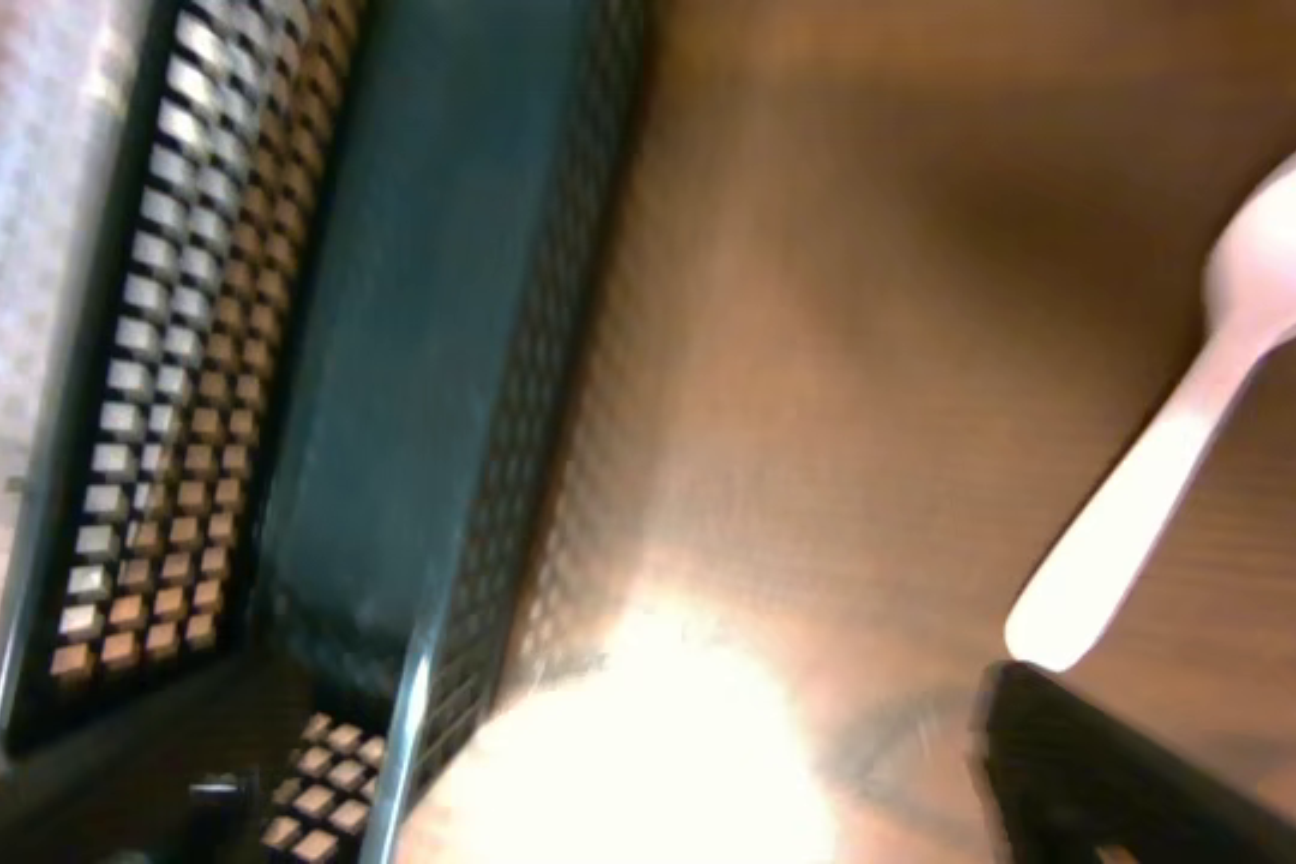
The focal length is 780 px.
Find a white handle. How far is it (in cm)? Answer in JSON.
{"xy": [1088, 572], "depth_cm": 22.4}
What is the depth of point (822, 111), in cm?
24.5
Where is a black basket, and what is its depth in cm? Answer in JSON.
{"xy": [289, 476], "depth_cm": 28.7}
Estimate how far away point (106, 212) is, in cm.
21.3
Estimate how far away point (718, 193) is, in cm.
25.3
